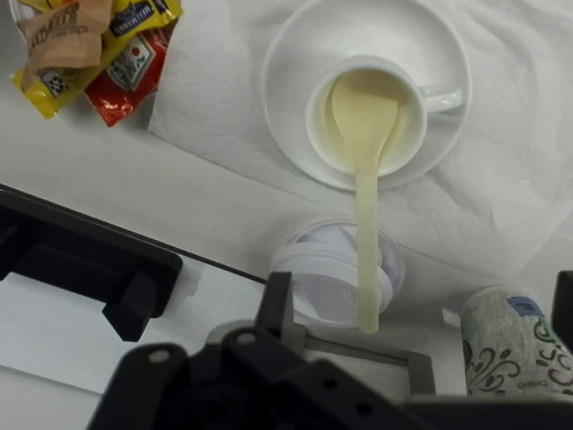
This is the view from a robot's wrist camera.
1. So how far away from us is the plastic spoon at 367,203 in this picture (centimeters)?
25.8 cm
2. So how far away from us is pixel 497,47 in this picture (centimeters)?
26.5 cm
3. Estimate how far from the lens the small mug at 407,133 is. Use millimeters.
248 mm
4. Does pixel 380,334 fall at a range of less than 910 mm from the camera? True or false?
true
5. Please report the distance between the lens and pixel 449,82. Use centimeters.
26.7 cm
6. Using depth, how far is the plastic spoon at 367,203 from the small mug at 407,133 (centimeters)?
4.2 cm
